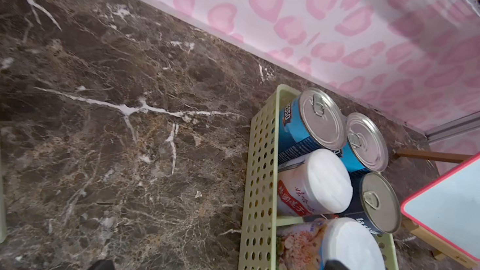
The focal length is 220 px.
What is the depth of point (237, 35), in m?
0.432
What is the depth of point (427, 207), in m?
0.368
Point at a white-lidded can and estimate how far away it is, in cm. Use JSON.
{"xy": [315, 190], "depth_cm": 22.7}
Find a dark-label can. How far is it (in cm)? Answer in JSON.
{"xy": [311, 116], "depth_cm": 28.0}
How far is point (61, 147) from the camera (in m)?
0.247
